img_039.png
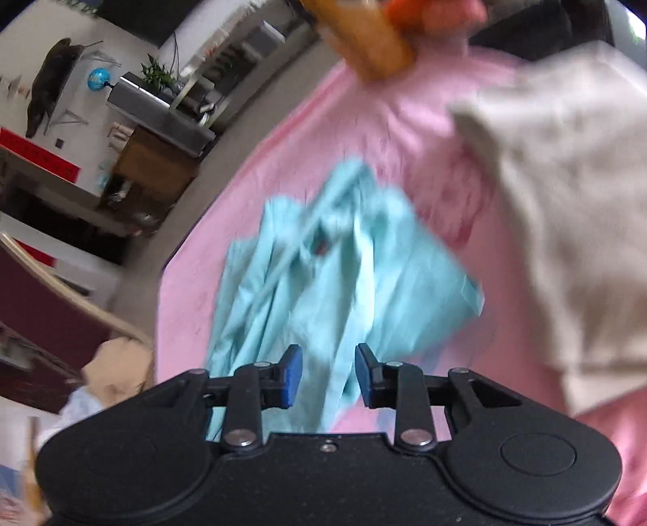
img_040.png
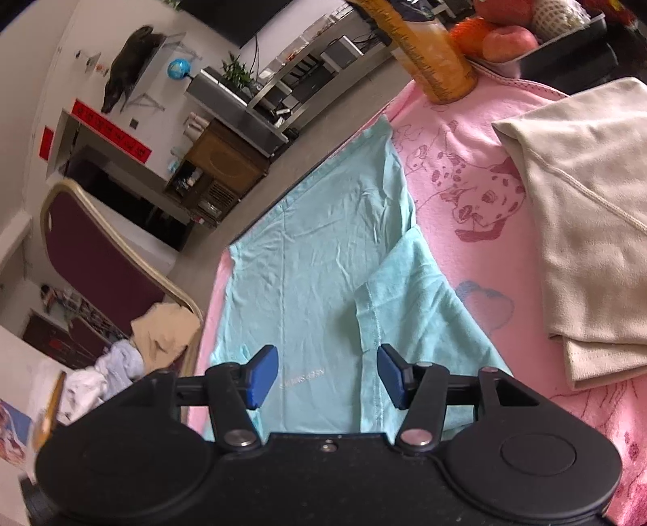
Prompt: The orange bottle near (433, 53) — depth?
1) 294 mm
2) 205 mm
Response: 1

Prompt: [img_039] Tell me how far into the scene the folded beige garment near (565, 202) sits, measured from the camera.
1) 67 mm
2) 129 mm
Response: 2

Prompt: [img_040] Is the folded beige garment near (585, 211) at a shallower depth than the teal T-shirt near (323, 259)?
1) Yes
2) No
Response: 1

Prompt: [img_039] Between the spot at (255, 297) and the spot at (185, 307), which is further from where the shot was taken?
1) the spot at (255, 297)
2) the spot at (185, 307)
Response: 2

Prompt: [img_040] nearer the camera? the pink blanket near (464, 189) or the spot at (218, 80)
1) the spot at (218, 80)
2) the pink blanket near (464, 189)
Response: 2

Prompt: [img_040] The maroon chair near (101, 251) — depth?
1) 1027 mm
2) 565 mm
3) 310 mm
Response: 2

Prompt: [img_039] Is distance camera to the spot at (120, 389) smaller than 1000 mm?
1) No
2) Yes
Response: 2

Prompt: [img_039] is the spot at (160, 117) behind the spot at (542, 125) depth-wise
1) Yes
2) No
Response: 1

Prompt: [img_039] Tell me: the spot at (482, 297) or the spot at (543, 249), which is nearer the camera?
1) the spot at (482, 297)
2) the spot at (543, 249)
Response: 2

